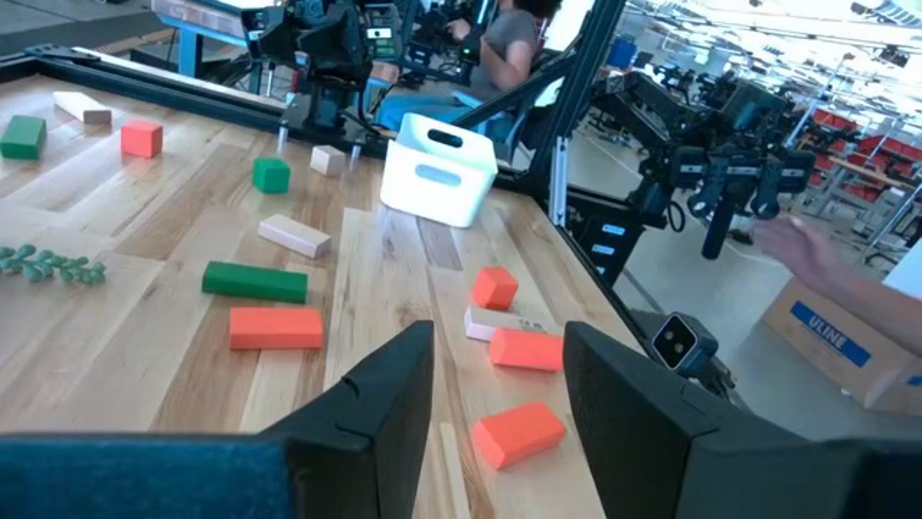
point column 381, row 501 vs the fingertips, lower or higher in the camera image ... lower
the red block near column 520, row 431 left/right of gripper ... right
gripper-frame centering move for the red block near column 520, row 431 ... right by 2.7 cm, then down by 15.5 cm
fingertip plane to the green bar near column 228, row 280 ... 22.9 cm
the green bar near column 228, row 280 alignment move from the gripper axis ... left by 18.9 cm, then down by 7.6 cm
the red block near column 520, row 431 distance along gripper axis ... 15.7 cm
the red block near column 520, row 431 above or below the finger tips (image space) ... below
